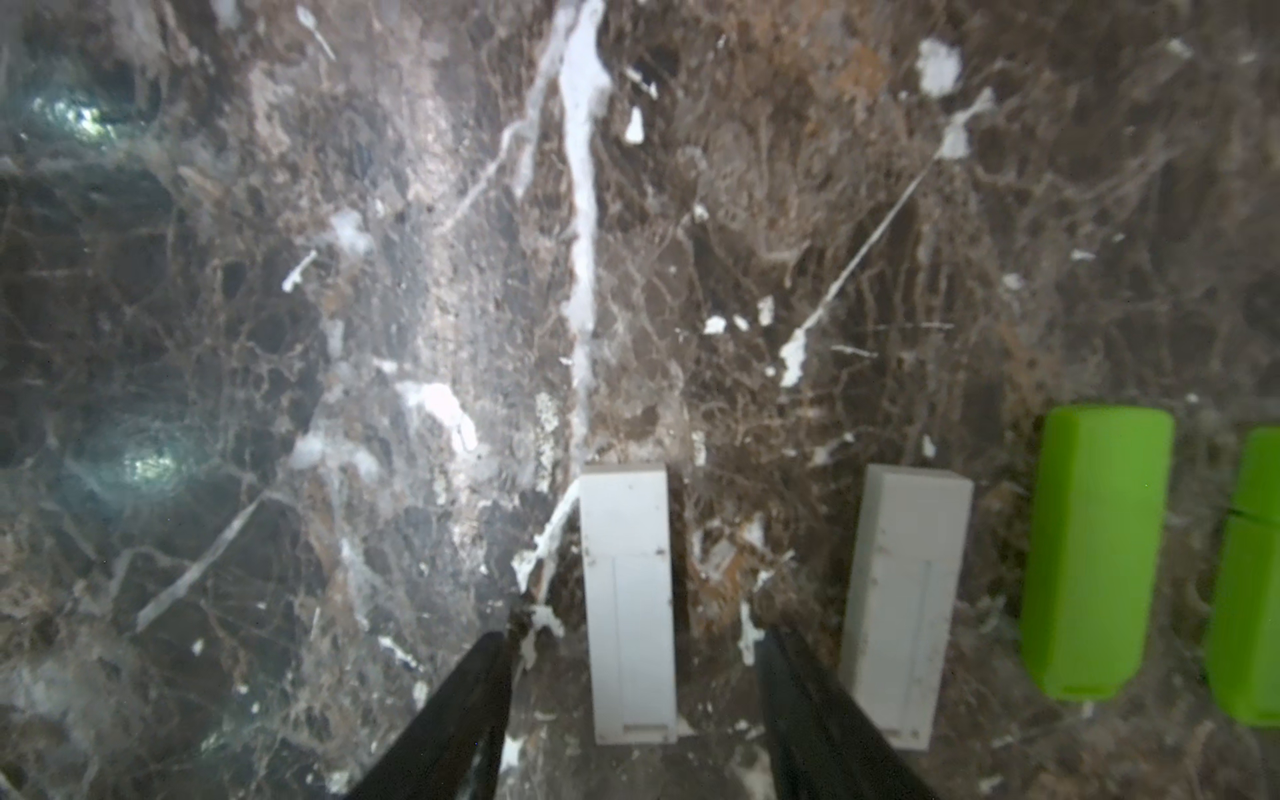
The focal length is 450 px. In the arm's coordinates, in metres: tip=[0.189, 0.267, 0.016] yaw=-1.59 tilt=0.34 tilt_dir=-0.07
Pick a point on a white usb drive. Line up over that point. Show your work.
White usb drive: at (627, 595)
Spot straight below the gripper: (641, 650)
Gap right in the picture ~ -0.003 m
Gap up in the picture ~ 0.012 m
Picture right, in the arm's axes = (cos(yaw), sin(yaw)) = (cos(-1.59), sin(-1.59)) = (-0.019, -1.000)
Picture up, in the arm's axes = (-sin(yaw), cos(yaw)) = (1.000, -0.019)
Move = gap right * picture right + gap up * picture up = -0.003 * (-0.019, -1.000) + 0.012 * (1.000, -0.019) = (0.012, 0.003) m
Target = tip + move = (0.189, 0.267) + (0.012, 0.003) = (0.201, 0.270) m
Distance to move = sqrt(0.012**2 + 0.003**2) = 0.012 m
Lined up already (within 0.02 m)? 0.012 < 0.02, so yes
